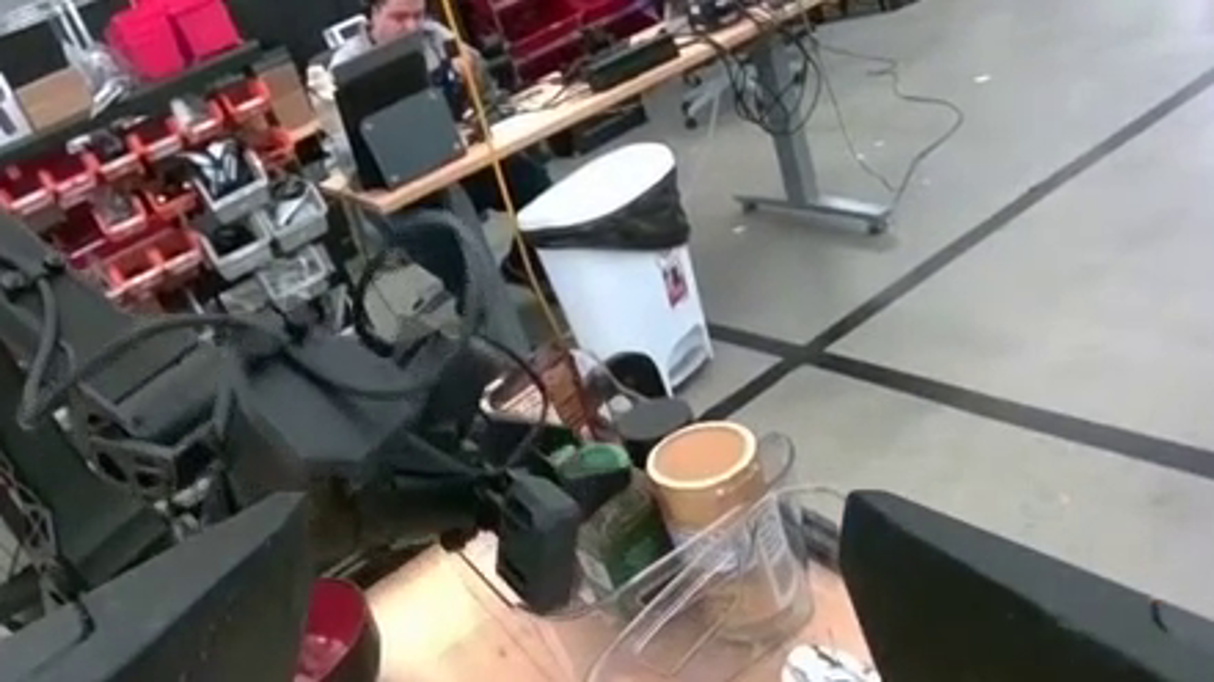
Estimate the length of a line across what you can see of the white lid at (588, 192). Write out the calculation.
Actual size ≈ 44.6 cm
Edge pixels: (520, 227), (670, 152)
Size in pixels = √((670 - 520)² + (227 - 152)²) = 168 px
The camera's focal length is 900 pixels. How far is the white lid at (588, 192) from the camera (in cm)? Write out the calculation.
Depth = focal length · actual size / size in pixels = 900 · 44.6 / 168 = 238.9 cm
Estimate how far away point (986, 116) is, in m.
3.24
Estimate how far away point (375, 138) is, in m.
2.24
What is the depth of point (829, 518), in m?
0.53
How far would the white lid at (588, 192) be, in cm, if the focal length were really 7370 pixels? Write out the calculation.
Depth = focal length · actual size / size in pixels = 7370 · 44.6 / 168 = 1956.6 cm
